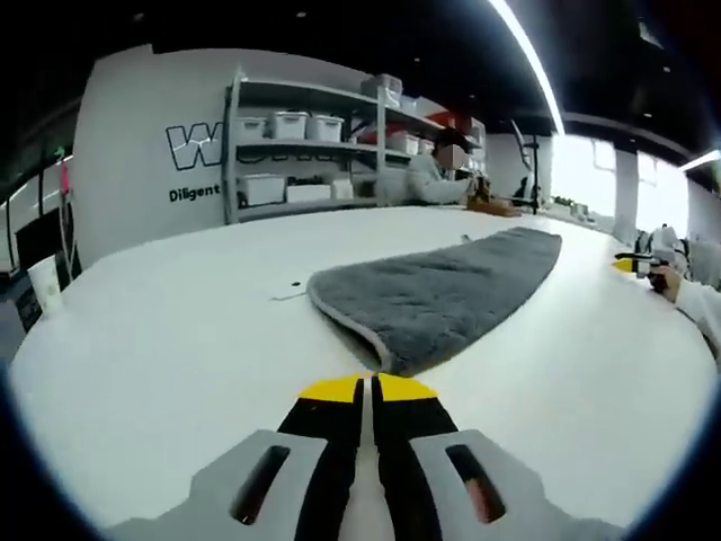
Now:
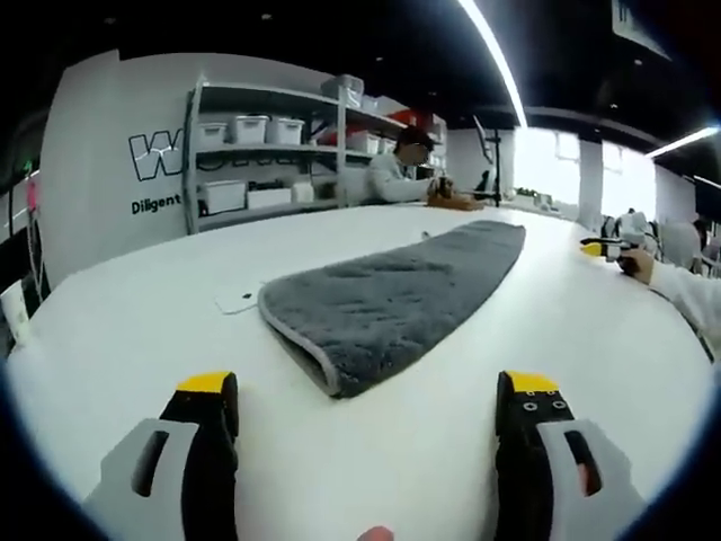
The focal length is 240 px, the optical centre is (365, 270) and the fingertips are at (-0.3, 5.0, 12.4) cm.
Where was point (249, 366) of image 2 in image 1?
[301, 349]
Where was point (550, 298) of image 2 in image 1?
[583, 308]
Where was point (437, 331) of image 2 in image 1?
[480, 327]
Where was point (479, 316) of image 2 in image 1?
[517, 318]
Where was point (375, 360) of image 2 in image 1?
[426, 347]
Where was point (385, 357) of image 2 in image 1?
[434, 345]
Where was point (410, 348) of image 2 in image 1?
[457, 339]
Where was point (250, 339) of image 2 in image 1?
[301, 324]
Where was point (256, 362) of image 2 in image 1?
[308, 345]
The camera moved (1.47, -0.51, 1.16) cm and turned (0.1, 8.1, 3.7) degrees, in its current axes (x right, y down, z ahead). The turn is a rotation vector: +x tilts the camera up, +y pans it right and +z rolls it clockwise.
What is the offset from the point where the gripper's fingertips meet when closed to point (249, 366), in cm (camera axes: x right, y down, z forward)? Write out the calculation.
Match in image 1: (301, 349)
Lens distortion: too large to triangulate
Depth ≈ 13.8 cm
Right of the camera ≈ -7.8 cm
Down from the camera ≈ 6.4 cm
From the fingertips = (right, down, depth) − fingertips = (-7.8, 6.4, 13.8) − (-0.3, 5.0, 12.4) = (-7.5, 1.4, 1.4) cm
Would closing now pinch that exact spot? no
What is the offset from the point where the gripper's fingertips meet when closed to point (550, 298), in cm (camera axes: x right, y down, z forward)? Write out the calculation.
Match in image 1: (583, 308)
Lens distortion: too large to triangulate
Depth ≈ 22.4 cm
Right of the camera ≈ 22.3 cm
Down from the camera ≈ 3.3 cm
From the fingertips = (right, down, depth) − fingertips = (22.3, 3.3, 22.4) − (-0.3, 5.0, 12.4) = (22.6, -1.7, 10.0) cm
Would closing now pinch that exact spot? no
